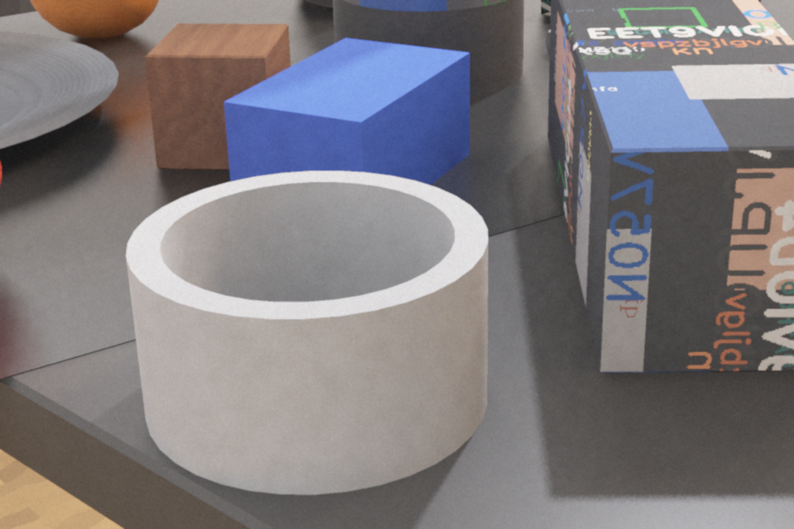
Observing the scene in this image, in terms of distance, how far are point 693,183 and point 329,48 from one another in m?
0.214

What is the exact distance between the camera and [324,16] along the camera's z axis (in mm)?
734

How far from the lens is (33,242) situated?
18.46 inches

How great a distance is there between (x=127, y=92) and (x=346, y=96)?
0.181 metres

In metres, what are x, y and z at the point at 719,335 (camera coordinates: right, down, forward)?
(0.088, 0.020, 0.371)

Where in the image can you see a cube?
[203, 85]

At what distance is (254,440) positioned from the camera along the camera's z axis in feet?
1.064

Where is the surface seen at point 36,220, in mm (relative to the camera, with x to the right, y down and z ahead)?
(-129, -16, 487)

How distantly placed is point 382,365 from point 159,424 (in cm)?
6.5

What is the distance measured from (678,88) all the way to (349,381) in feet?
0.472

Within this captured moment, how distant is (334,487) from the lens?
329 mm

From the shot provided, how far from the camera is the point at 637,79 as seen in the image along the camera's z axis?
0.402 metres

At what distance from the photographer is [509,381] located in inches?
14.80

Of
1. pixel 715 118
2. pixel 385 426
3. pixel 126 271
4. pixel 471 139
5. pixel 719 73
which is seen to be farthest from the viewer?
pixel 471 139

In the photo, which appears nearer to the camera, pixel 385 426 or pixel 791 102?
pixel 385 426

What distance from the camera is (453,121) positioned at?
51.7 centimetres

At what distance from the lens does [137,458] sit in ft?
1.141

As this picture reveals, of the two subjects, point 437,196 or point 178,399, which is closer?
point 178,399
